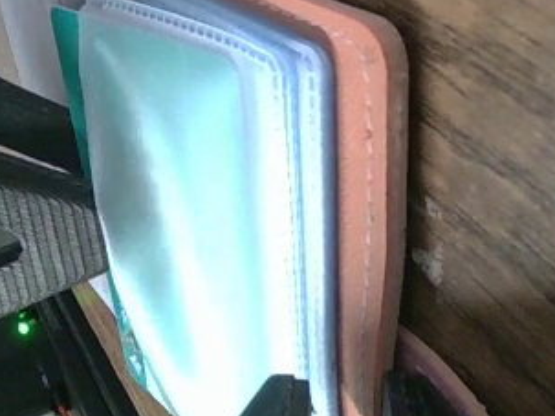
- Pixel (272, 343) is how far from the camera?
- Approx. 10.9 cm.
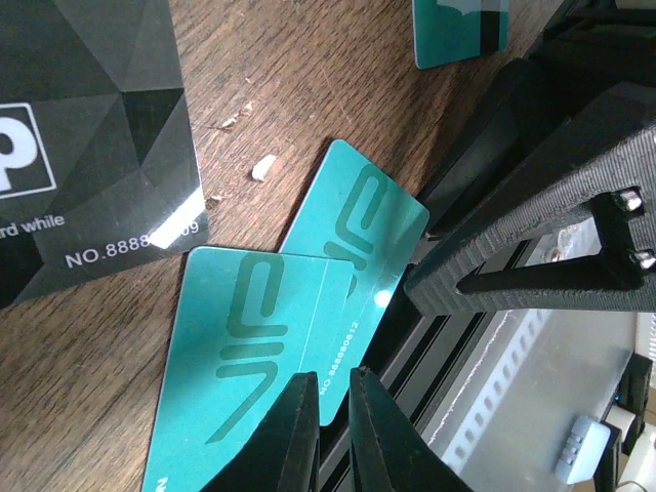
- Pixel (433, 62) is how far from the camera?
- Approx. 13.3 cm.
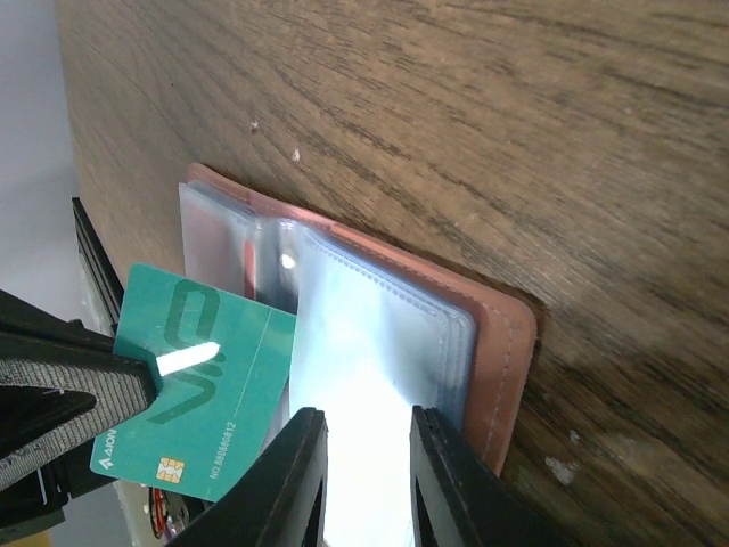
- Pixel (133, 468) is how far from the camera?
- Approx. 15.5 cm.
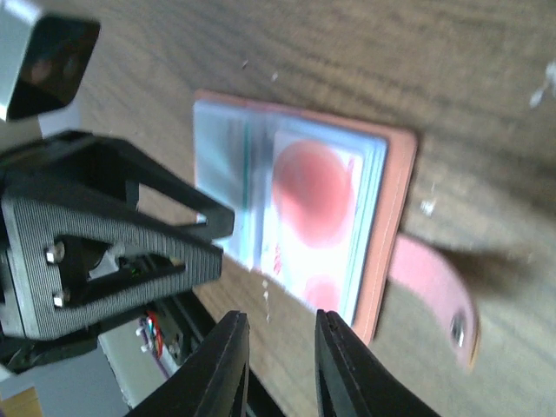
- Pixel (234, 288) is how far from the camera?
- Approx. 25.8 cm.
